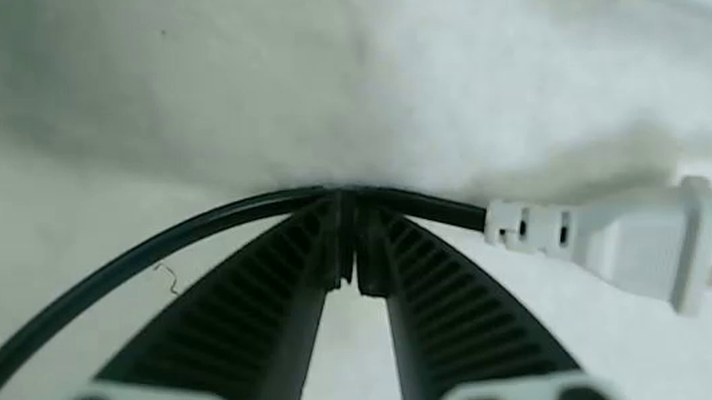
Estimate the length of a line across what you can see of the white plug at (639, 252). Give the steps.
Actual size: about 2.4 cm
Opposite edges: (625, 290), (663, 187)
Apparent size = sqrt((663 - 625)^2 + (290 - 187)^2) = 110 px
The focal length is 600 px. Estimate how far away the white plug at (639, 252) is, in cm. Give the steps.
Distance from the camera = focal length * actual size / apparent size = 600 * 2.4 / 110 = 13.1 cm
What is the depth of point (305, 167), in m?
0.145
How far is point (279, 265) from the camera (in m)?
0.107
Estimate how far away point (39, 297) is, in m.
0.165
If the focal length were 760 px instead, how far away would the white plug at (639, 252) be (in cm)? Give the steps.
Distance from the camera = focal length * actual size / apparent size = 760 * 2.4 / 110 = 16.6 cm
